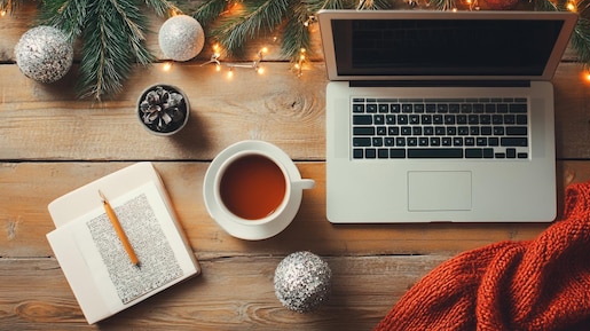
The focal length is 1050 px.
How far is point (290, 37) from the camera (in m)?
1.555
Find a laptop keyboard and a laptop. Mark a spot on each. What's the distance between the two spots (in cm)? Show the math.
Laptop keyboard: pixel (439, 127), depth ≈ 152.8 cm
Laptop: pixel (441, 116), depth ≈ 152.8 cm
Gap in the image plane ≈ 1.7 cm
Depth gap = 152.8 - 152.8 = 0.0 cm
Distance = sqrt(gap in the image plane^2 + depth gap^2) = sqrt(1.7^2 + 0.0^2) = 1.7 cm
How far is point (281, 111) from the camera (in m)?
1.561
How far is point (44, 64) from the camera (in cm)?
150.7
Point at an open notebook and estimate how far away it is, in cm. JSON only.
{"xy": [104, 245], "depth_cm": 151.8}
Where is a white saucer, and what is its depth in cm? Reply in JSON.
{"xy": [260, 225], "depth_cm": 148.2}
